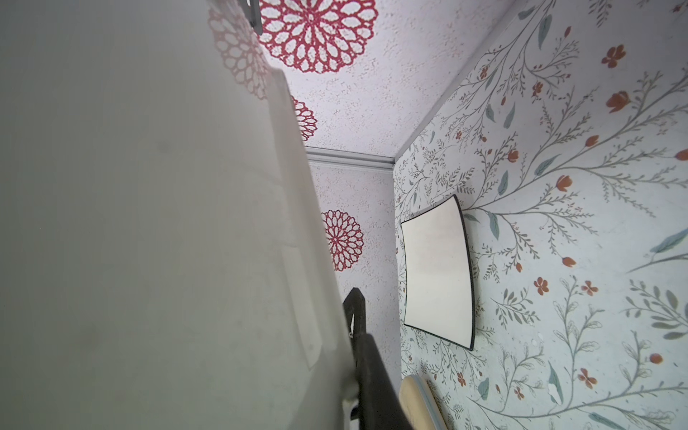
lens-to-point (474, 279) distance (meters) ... 0.364
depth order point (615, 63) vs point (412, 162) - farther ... point (412, 162)
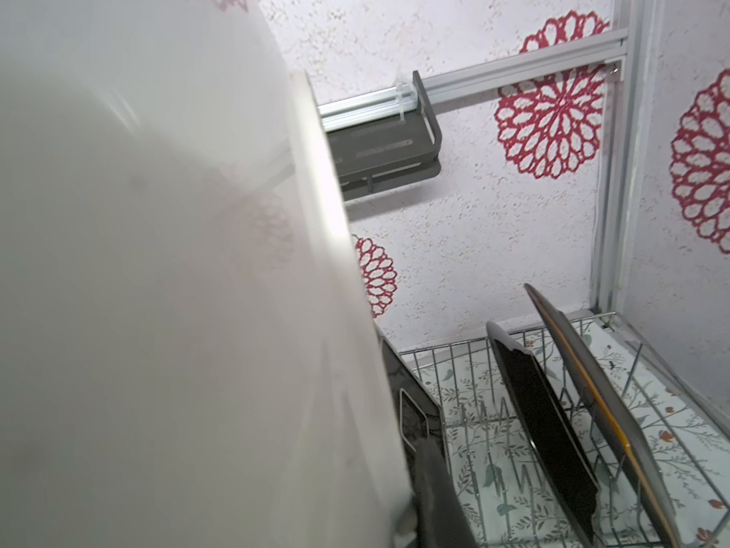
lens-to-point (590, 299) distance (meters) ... 0.628
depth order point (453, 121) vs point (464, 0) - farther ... point (453, 121)
